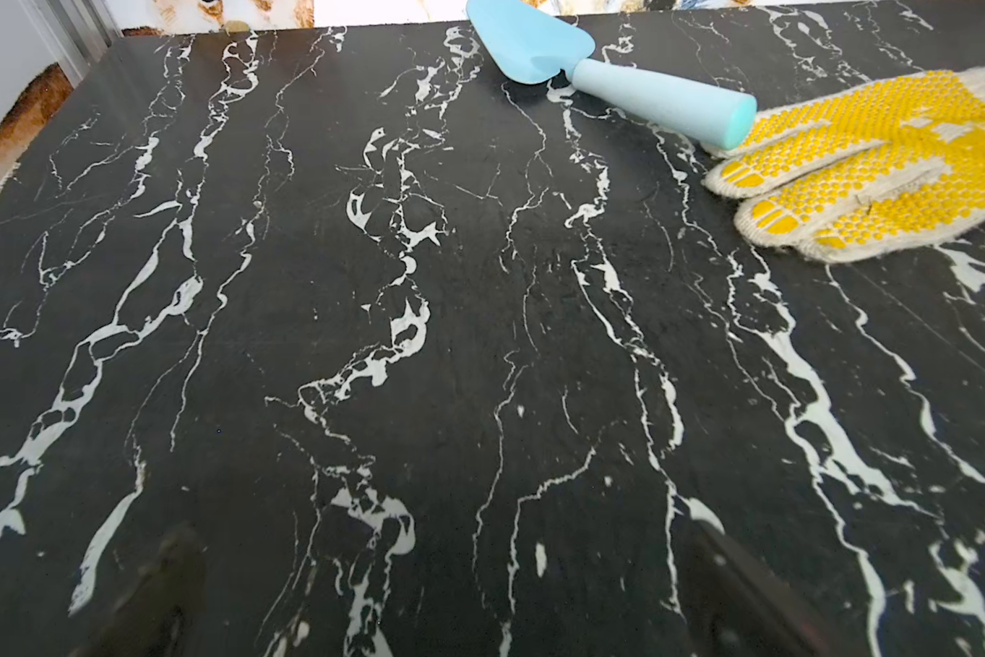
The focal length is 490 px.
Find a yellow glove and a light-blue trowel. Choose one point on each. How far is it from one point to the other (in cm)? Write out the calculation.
Yellow glove: pixel (926, 152), depth ≈ 22.4 cm
Light-blue trowel: pixel (535, 46), depth ≈ 31.0 cm
Difference in the image plane ≈ 18.5 cm
Depth difference = 31.0 − 22.4 = 8.6 cm
Straight-line distance = √(difference in the image plane² + depth difference²) = √(18.5² + 8.6²) = 20.4 cm
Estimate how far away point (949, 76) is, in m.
0.272
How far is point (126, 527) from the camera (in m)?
0.161
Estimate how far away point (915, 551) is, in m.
0.146
